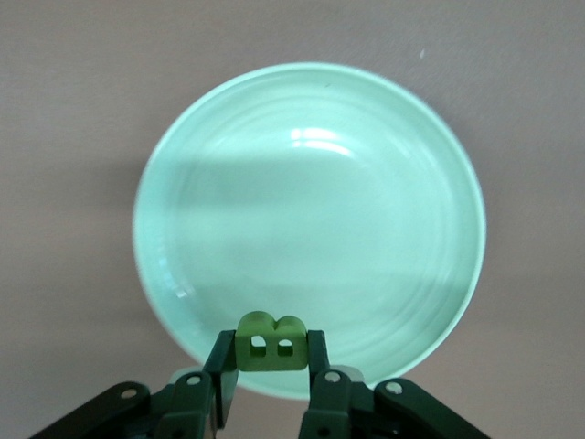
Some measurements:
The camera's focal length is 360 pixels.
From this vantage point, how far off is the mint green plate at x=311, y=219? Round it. 9 inches
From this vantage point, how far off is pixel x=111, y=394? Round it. 4 inches
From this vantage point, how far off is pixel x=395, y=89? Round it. 7 inches
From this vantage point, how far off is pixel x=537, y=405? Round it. 10 inches
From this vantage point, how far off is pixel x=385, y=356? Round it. 9 inches
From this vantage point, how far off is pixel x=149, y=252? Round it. 8 inches
